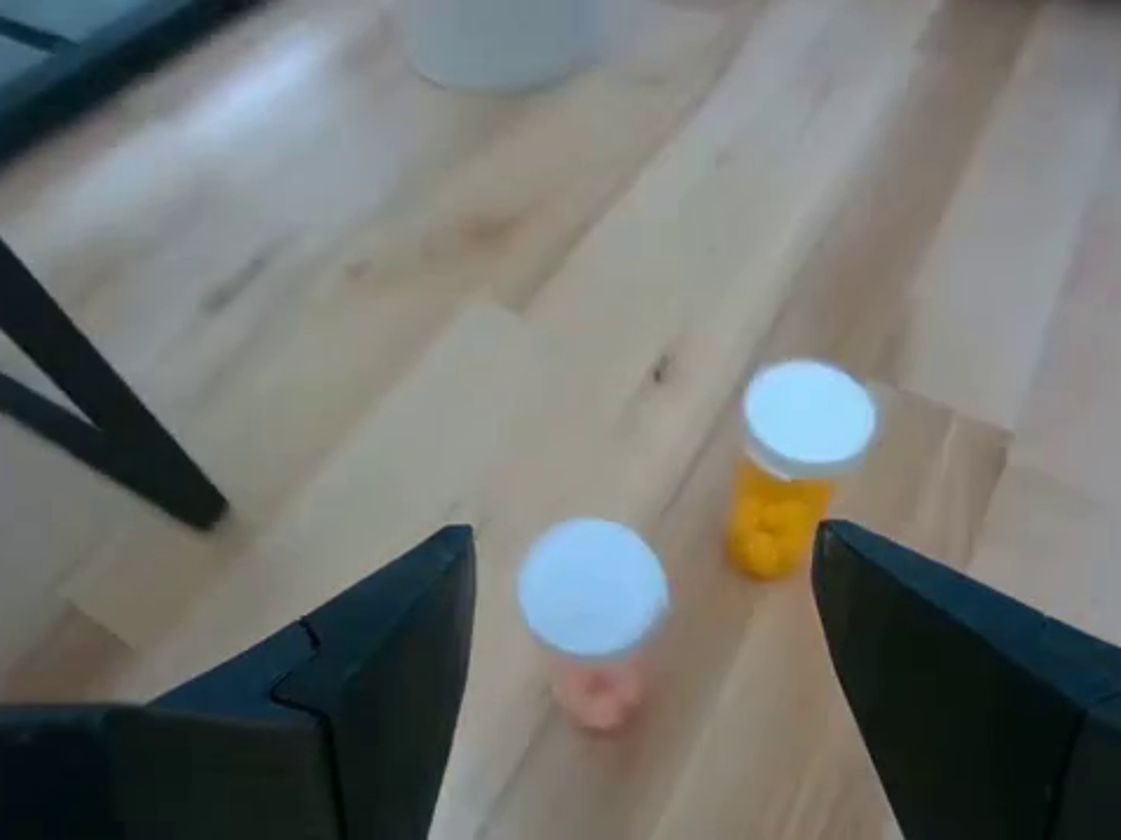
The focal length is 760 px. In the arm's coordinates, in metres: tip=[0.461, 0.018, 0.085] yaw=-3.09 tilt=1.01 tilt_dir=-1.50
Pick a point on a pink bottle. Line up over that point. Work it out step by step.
Pink bottle: pixel (595, 618)
Going straight down, the gripper lands at: (637, 630)
Offset right in the picture ≈ -0.007 m
Offset up in the picture ≈ 0.002 m
Picture right, in the arm's axes = (cos(yaw), sin(yaw)) = (cos(-3.09), sin(-3.09)) = (-0.999, -0.052)
Picture up, in the arm's axes = (-sin(yaw), cos(yaw)) = (0.052, -0.999)
Move = offset right * picture right + offset up * picture up = -0.007 * (-0.999, -0.052) + 0.002 * (0.052, -0.999) = (0.007, -0.002) m
Target = tip + move = (0.461, 0.018) + (0.007, -0.002) = (0.468, 0.016) m
Distance to move = sqrt(0.007^2 + (-0.002)^2) = 0.007 m
Lined up already (within 0.02 m)? 0.007 < 0.02, so yes
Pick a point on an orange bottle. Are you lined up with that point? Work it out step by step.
Orange bottle: pixel (796, 462)
Going straight down, the gripper lands at: (637, 630)
Offset right in the picture ≈ 0.033 m
Offset up in the picture ≈ 0.035 m
Picture right, in the arm's axes = (cos(yaw), sin(yaw)) = (cos(-3.09), sin(-3.09)) = (-0.999, -0.052)
Picture up, in the arm's axes = (-sin(yaw), cos(yaw)) = (0.052, -0.999)
Move = offset right * picture right + offset up * picture up = 0.033 * (-0.999, -0.052) + 0.035 * (0.052, -0.999) = (-0.031, -0.037) m
Target = tip + move = (0.461, 0.018) + (-0.031, -0.037) = (0.430, -0.019) m
Distance to move = sqrt((-0.031)^2 + (-0.037)^2) = 0.048 m
Lined up (within 0.02 m)? 0.048 >= 0.02, so no
